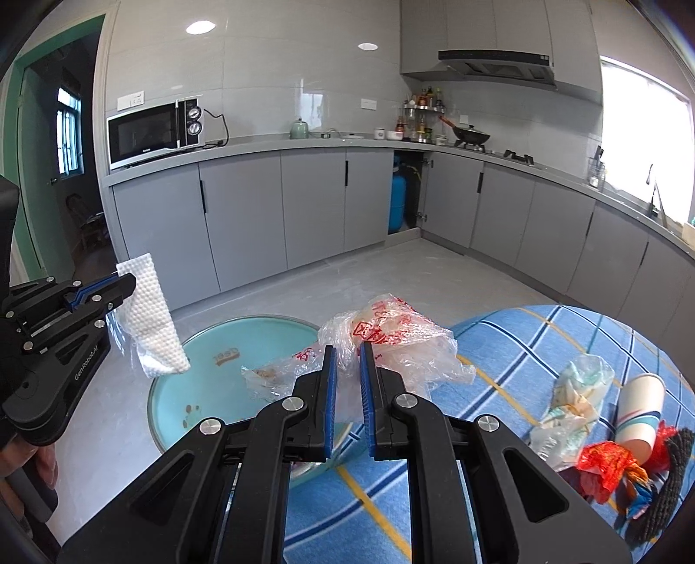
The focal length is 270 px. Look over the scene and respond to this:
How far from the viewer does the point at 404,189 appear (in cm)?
193.7

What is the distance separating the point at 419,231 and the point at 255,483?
2.27 meters

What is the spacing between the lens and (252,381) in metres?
0.15

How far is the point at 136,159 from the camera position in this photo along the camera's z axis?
0.81m

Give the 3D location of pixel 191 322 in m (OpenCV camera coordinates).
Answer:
(-0.767, 0.187, 1.191)

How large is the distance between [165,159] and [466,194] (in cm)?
183.8

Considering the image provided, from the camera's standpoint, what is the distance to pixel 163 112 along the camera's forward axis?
79.1cm

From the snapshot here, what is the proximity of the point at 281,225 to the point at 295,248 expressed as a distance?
0.17 m

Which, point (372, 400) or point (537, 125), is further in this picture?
point (537, 125)

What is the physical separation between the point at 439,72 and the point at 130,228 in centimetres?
250.7

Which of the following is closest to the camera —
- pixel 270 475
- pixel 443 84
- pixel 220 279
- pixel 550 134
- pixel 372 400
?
pixel 270 475

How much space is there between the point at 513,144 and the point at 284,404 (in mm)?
2477

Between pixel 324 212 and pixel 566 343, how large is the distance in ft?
4.45

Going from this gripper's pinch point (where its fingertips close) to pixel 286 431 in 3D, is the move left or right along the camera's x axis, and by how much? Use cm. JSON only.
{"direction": "left", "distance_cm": 1.7}

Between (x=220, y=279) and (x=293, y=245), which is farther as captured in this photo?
(x=293, y=245)

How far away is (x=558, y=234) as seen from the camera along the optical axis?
1258mm

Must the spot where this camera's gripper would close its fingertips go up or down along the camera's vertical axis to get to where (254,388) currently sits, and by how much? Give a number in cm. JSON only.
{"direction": "down", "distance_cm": 2.8}

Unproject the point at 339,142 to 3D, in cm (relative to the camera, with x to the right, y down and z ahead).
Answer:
(-2.3, -75.3, 127.7)

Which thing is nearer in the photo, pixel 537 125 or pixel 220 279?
pixel 220 279

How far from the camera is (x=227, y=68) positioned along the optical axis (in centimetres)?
114.8

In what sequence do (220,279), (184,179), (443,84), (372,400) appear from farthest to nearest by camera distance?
(443,84) > (220,279) > (184,179) > (372,400)

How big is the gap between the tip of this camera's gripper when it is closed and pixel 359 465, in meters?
0.11

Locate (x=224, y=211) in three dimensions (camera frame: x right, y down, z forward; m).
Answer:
(-0.539, -0.333, 1.100)

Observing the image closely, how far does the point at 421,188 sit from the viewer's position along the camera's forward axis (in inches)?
78.93

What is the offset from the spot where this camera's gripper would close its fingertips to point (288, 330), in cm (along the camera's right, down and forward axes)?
(-7.1, 2.1, 20.2)

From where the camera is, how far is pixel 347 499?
0.478ft

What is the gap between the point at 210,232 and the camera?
43.26 inches
